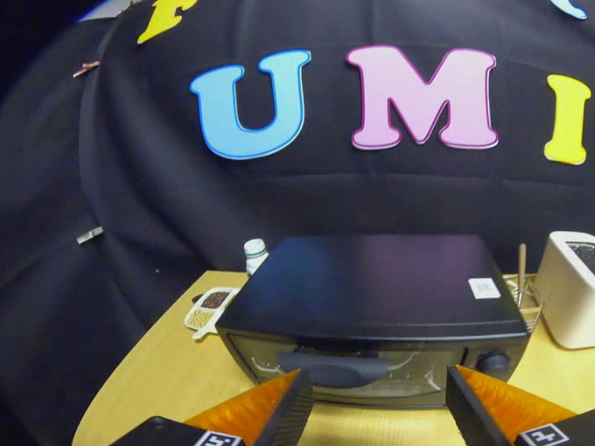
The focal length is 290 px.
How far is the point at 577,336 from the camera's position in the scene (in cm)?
25.1

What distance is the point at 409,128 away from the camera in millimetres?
652

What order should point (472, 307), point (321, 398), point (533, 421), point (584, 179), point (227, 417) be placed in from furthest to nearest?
point (584, 179), point (321, 398), point (472, 307), point (227, 417), point (533, 421)

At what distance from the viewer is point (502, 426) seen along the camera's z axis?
0.054 meters

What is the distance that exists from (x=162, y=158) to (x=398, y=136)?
0.696 meters

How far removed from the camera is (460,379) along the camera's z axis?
0.100 meters

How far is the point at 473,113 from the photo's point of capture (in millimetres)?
586

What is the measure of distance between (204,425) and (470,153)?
79.0 centimetres

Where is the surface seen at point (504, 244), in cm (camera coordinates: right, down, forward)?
(60.8, 5.9, 69.0)

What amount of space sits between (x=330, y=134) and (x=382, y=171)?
0.179 metres

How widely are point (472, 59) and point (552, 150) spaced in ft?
1.241

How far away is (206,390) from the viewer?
410 mm

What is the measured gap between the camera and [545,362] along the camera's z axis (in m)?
0.268

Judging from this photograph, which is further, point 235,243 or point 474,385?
point 235,243

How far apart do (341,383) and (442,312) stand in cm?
13.2

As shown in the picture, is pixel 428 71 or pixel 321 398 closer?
pixel 321 398

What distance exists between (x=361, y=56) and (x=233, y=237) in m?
0.695

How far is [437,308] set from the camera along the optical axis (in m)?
0.252

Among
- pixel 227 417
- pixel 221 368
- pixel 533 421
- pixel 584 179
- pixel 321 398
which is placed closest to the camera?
pixel 533 421

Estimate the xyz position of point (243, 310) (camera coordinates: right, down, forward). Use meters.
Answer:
(-0.067, 0.113, 0.318)

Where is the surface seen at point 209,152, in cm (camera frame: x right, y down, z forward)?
(-27.4, -24.2, 81.4)

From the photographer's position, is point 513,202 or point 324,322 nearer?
point 324,322

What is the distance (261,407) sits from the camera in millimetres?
99
